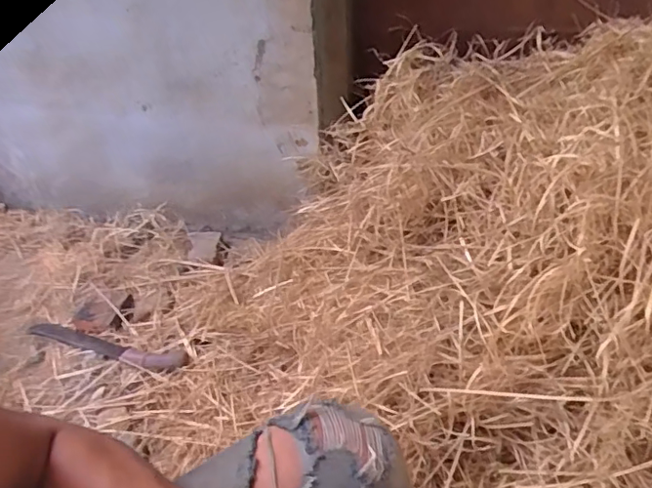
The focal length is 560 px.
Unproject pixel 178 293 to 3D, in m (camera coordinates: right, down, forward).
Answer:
(-0.340, 0.113, 1.281)

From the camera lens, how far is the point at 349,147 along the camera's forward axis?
112.8cm

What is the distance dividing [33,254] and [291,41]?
0.872 metres

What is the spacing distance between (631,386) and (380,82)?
658 millimetres

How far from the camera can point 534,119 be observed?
2.656 feet

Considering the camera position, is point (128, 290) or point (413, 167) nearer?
point (413, 167)

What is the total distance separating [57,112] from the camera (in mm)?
1350

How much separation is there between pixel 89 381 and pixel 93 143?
60.4 centimetres

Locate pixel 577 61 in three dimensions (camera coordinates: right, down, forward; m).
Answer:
(0.379, -0.276, 0.840)

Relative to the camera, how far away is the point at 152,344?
3.694 feet

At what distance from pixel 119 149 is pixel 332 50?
0.609 metres

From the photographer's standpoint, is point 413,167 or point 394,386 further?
point 413,167

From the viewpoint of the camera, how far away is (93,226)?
1.437 m

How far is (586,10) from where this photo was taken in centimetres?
97.3

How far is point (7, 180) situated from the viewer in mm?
1524

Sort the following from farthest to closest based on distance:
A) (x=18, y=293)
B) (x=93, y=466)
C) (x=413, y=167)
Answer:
(x=18, y=293), (x=413, y=167), (x=93, y=466)

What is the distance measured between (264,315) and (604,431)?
0.572 meters

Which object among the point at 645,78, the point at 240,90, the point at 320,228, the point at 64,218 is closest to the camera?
the point at 645,78

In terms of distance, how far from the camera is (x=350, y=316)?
2.745 ft

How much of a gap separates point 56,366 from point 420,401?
0.774m

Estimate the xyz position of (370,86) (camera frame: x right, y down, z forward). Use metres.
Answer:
(0.087, -0.308, 1.090)

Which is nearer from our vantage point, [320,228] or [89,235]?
[320,228]

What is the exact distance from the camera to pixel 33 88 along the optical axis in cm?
132.6
